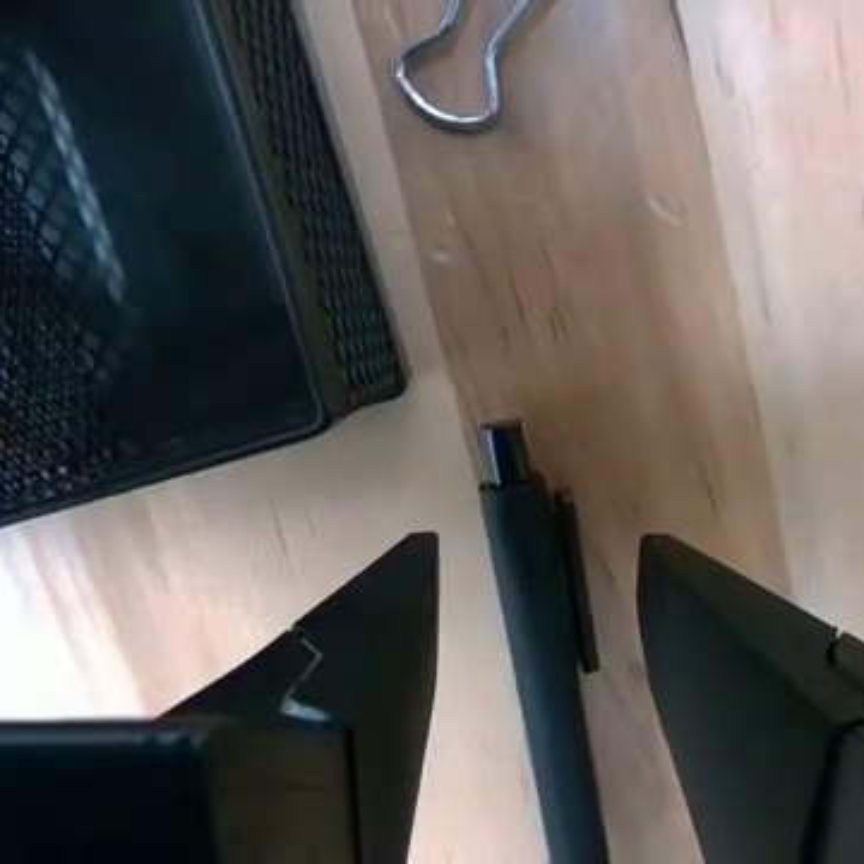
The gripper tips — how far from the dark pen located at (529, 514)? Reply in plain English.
Straight-line range from the fingertips to the dark pen located at (529, 514): 10 millimetres.
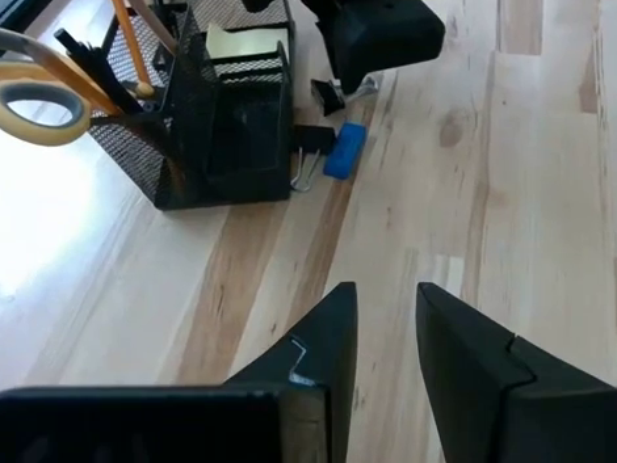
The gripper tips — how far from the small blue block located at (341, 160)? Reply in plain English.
Straight-line range from the fingertips to the small blue block located at (341, 160): 232 millimetres.
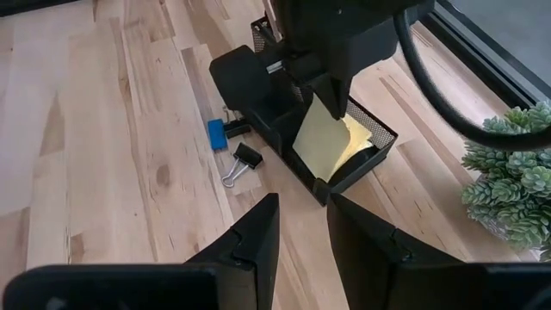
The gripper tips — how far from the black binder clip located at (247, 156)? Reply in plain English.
Straight-line range from the fingertips to the black binder clip located at (247, 156): 240 millimetres.
